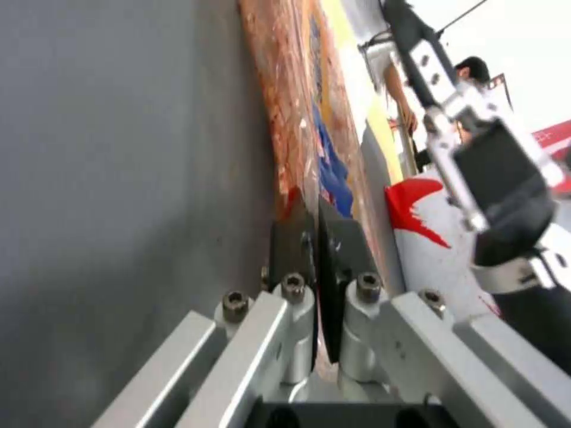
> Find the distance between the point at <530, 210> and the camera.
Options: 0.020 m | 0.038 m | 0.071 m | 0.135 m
0.135 m
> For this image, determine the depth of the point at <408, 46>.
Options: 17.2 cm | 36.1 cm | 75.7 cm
17.2 cm
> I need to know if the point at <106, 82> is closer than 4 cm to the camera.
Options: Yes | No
No
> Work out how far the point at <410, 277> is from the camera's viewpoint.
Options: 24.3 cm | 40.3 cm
40.3 cm
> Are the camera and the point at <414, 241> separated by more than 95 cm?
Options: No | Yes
No
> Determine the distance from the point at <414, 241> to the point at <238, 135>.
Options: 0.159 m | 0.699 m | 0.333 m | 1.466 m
0.333 m
